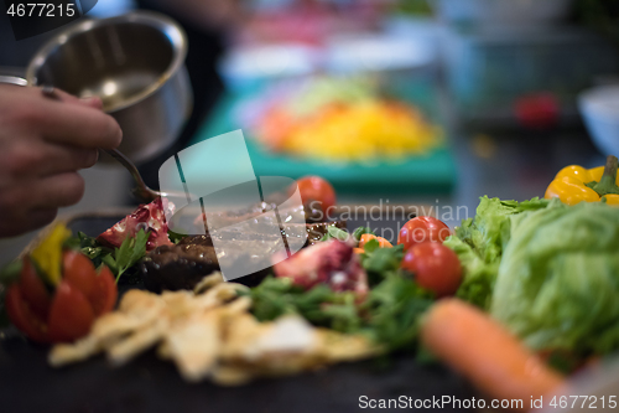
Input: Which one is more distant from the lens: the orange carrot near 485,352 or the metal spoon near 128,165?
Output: That would be the metal spoon.
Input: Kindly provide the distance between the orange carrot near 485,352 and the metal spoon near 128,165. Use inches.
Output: I get 11.1 inches.
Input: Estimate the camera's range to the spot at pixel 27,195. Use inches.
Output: About 16.2 inches from the camera.
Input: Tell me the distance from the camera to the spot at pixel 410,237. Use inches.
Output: I'd estimate 17.9 inches.
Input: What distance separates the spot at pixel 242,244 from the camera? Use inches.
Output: Around 17.1 inches.
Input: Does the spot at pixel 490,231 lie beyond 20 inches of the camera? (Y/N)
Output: N
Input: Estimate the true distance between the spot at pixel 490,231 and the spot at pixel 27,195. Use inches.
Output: My estimate is 11.8 inches.
